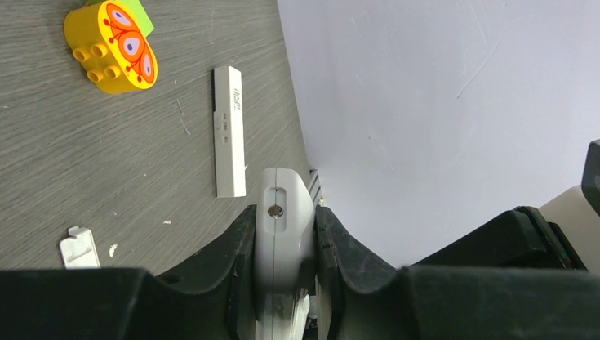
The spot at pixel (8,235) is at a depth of 19.4 cm.
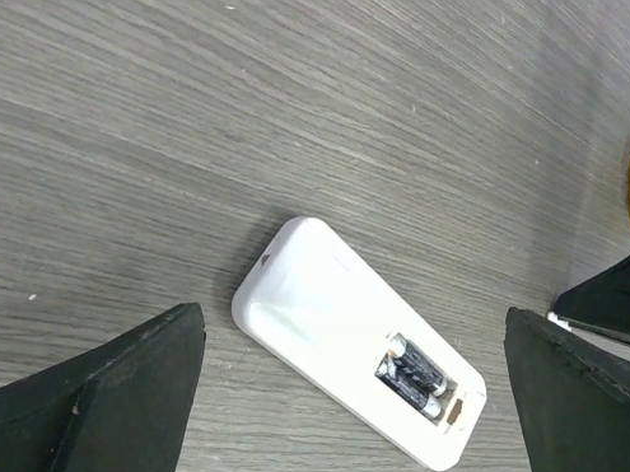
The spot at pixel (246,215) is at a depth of 20.5 cm.
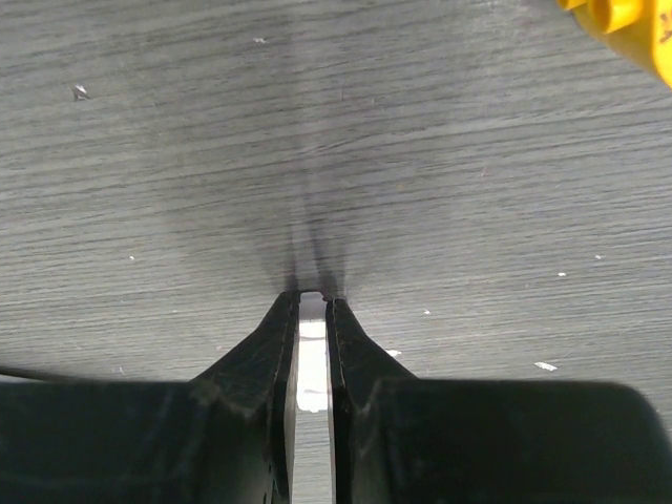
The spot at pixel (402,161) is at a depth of 12.0 cm.
